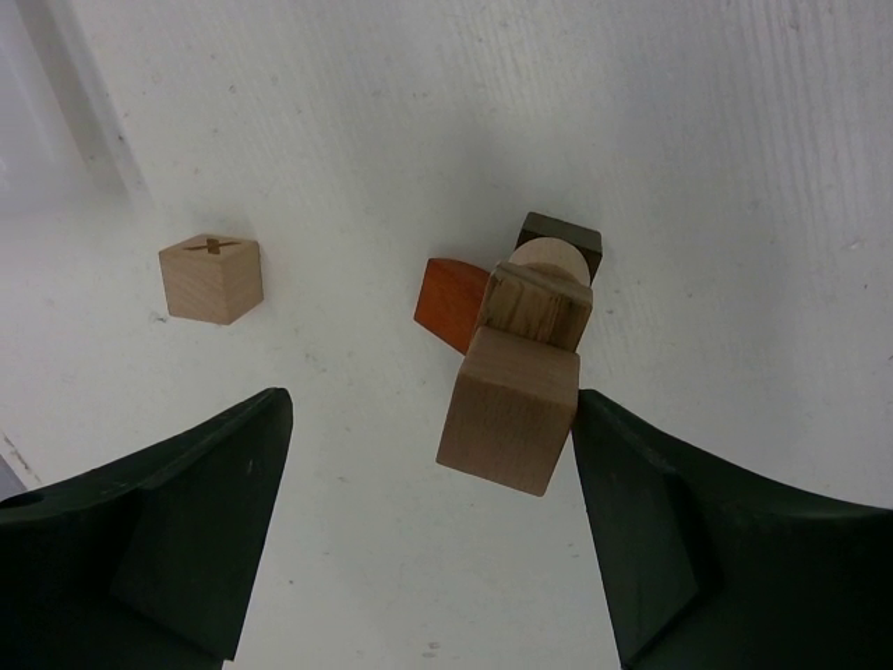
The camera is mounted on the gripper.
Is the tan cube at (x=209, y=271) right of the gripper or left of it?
Left.
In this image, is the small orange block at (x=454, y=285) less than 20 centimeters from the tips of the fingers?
Yes.
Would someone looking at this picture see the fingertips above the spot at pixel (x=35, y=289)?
No.
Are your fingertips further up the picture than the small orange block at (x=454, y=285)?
No.
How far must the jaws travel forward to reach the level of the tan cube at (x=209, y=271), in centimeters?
9.1 centimeters.
